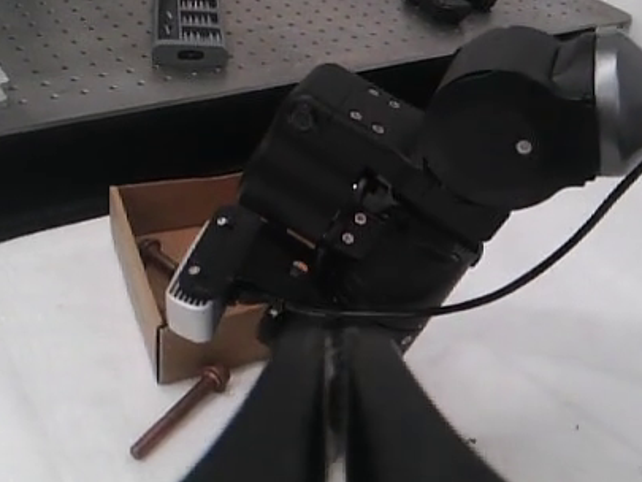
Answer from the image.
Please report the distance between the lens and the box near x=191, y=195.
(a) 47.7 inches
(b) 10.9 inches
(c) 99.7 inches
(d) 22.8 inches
d
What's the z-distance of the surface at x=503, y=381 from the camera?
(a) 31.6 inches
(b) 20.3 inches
b
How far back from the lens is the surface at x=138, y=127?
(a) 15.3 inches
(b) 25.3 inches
b
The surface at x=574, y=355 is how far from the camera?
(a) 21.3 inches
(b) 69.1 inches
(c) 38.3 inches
a
